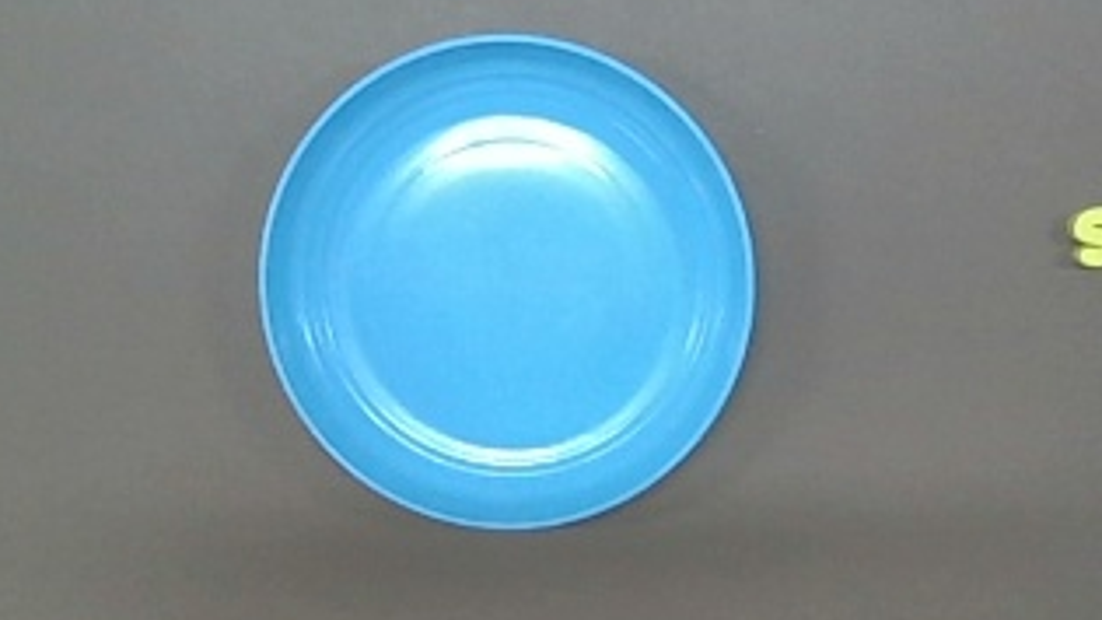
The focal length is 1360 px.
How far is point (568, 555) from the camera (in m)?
0.578
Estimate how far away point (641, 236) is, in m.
0.557
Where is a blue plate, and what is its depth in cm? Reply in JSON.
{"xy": [512, 281], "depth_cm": 56.0}
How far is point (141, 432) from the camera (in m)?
0.574
